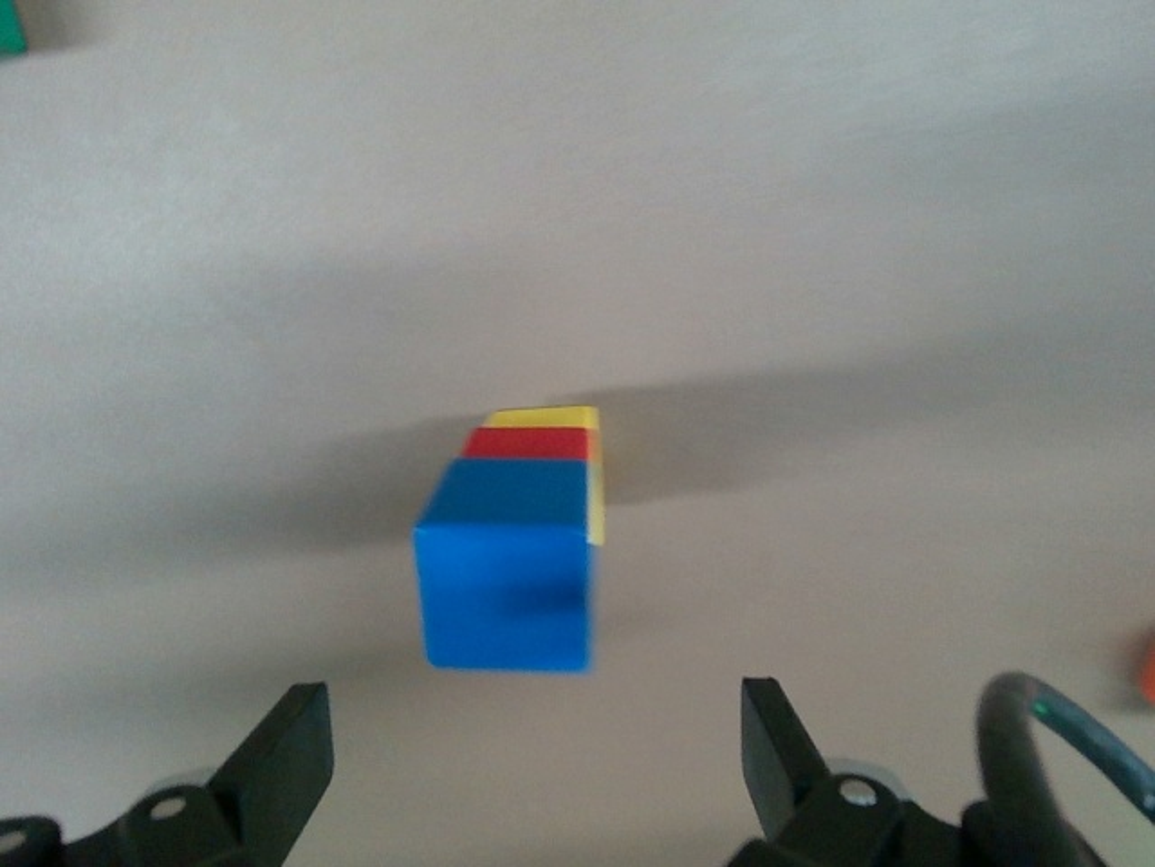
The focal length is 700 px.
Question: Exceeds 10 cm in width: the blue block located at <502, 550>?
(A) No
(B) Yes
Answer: (A) No

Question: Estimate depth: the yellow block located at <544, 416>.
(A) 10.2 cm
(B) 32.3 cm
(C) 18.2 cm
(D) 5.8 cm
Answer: (B) 32.3 cm

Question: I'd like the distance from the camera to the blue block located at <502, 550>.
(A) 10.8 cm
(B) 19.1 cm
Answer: (B) 19.1 cm

